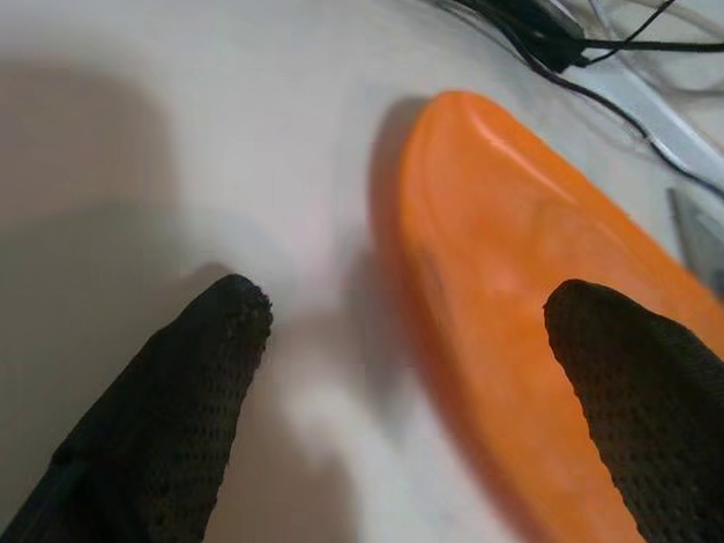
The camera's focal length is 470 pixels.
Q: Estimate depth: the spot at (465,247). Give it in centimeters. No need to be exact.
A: 17 cm
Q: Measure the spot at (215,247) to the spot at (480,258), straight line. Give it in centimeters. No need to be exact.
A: 10 cm
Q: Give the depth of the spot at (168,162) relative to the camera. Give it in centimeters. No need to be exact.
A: 12 cm
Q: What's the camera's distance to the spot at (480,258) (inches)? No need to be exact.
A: 7 in
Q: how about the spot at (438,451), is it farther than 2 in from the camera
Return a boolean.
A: true
